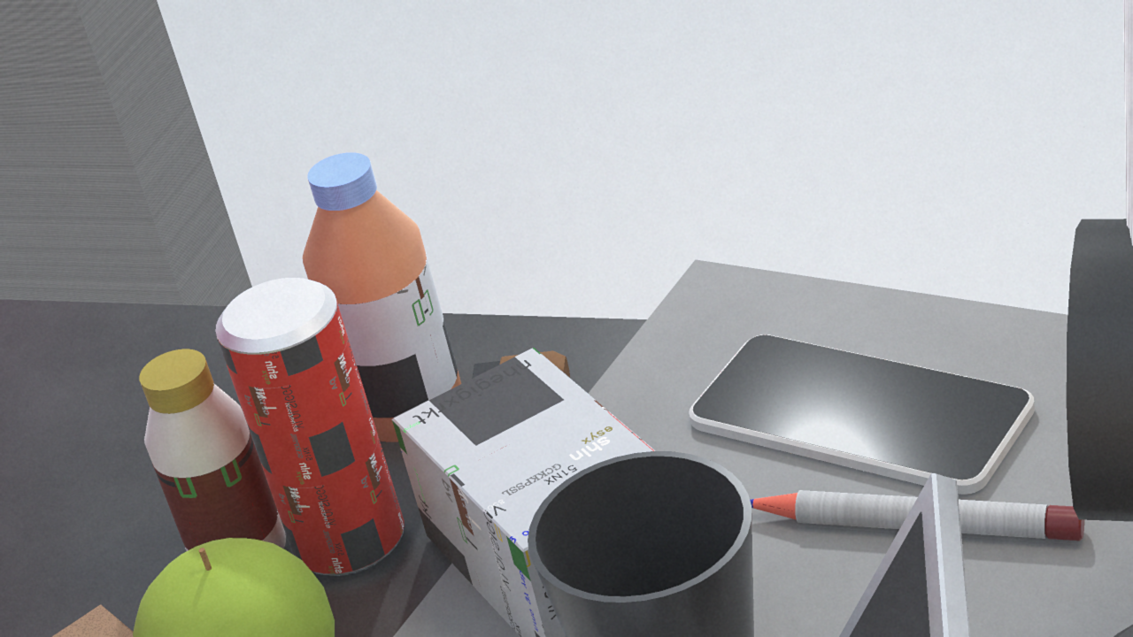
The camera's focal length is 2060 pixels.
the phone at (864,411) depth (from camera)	0.943 meters
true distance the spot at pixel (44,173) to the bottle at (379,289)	1.179 meters
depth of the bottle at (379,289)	0.959 meters
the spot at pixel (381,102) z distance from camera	3.195 meters
